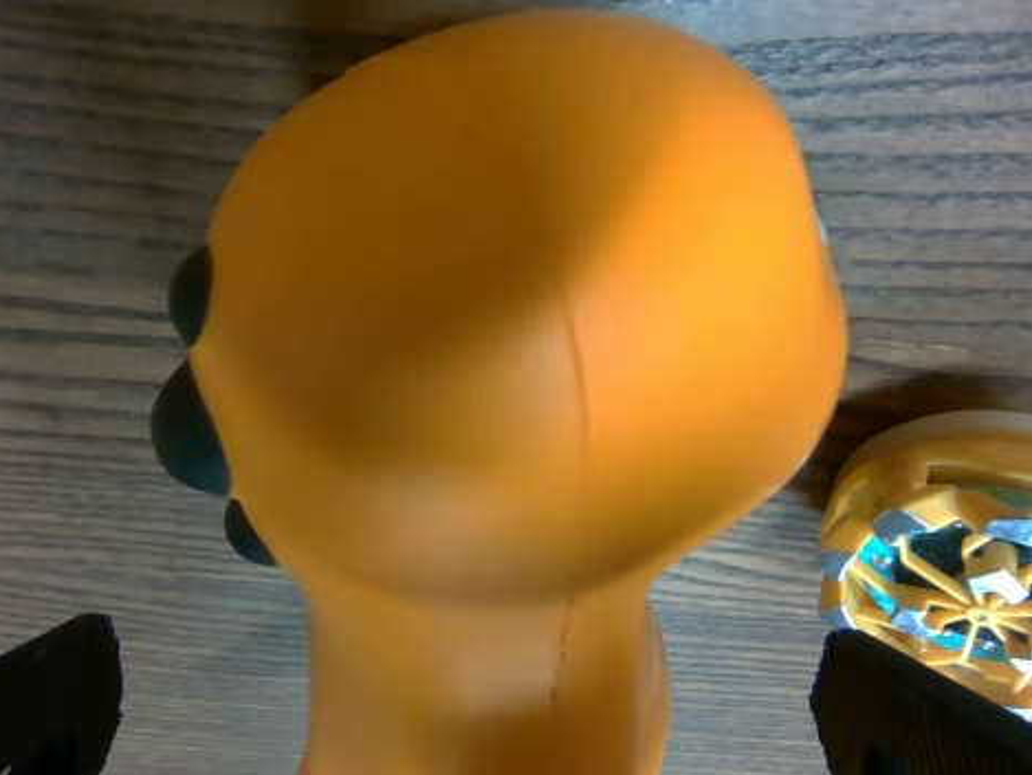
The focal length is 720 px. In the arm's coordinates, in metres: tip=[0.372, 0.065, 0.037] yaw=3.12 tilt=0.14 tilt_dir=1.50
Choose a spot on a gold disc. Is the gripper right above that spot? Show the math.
Gold disc: pixel (997, 573)
Spot straight below the gripper: (464, 651)
Offset right in the picture ≈ 0.079 m
Offset up in the picture ≈ 0.002 m
Picture right, in the arm's axes = (cos(yaw), sin(yaw)) = (cos(3.12), sin(3.12)) = (-1.000, 0.022)
Picture up, in the arm's axes = (-sin(yaw), cos(yaw)) = (-0.022, -1.000)
Move = offset right × picture right + offset up × picture up = 0.079 × (-1.000, 0.022) + 0.002 × (-0.022, -1.000) = (-0.079, 0.000) m
Target = tip + move = (0.372, 0.065) + (-0.079, 0.000) = (0.293, 0.065) m
Length of the move = √((-0.079)² + 0.000²) = 0.079 m
Lined up (within 0.02 m)? 0.079 ≥ 0.02, so no
